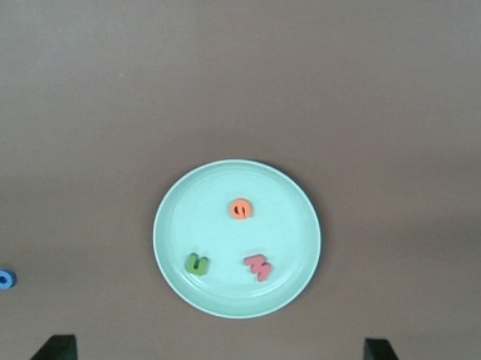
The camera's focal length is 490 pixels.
> Does the blue plate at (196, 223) lie on the left-hand or right-hand side of the gripper?
Left.
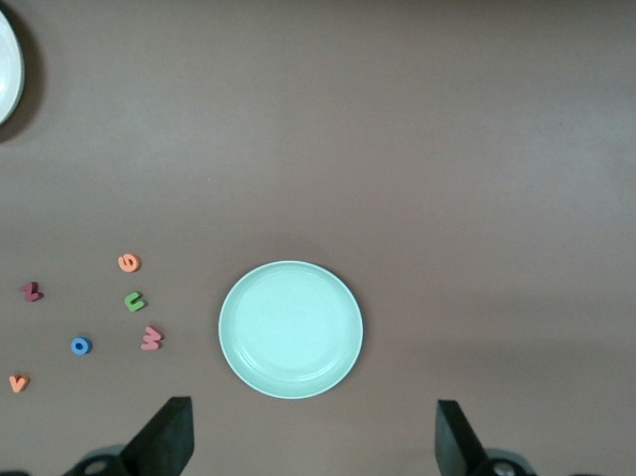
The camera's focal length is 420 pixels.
> Does the round blue plate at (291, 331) lie on the left-hand or right-hand side of the gripper?
Left.
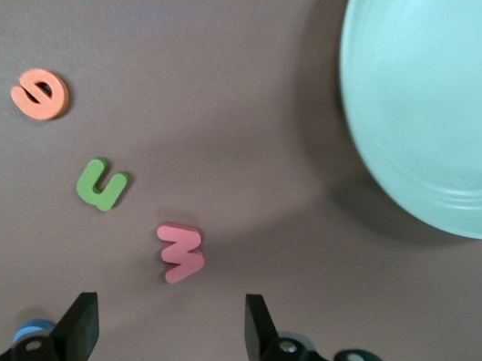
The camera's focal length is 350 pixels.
> Does the blue plate at (415, 38) lie on the left-hand or right-hand side of the gripper?
Right.
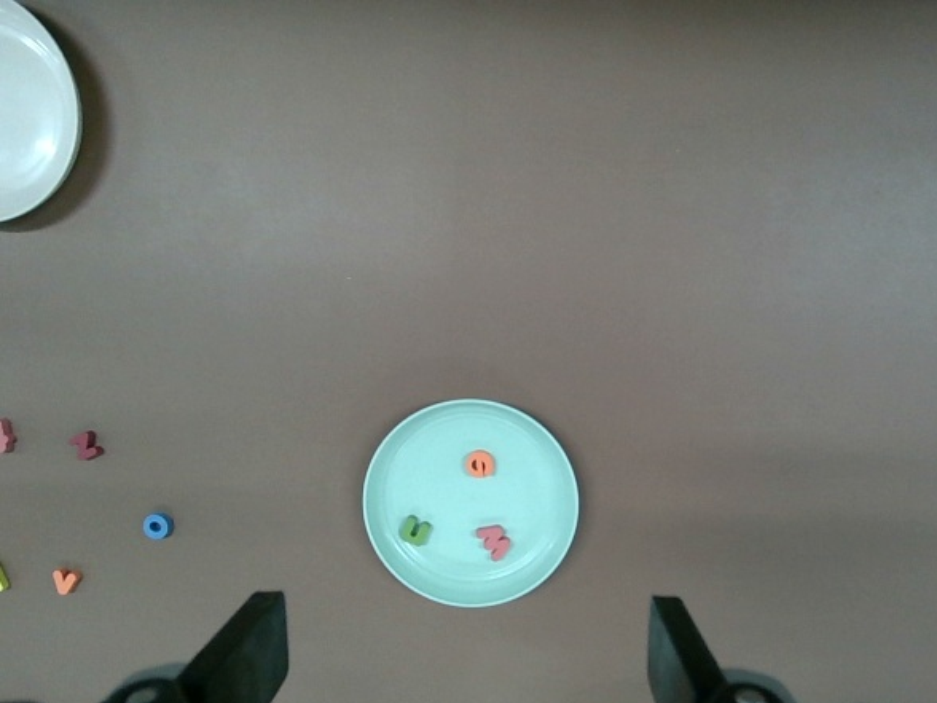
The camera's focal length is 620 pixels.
> Does the round blue plate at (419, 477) lie on the left-hand or right-hand side of the gripper?
Left.
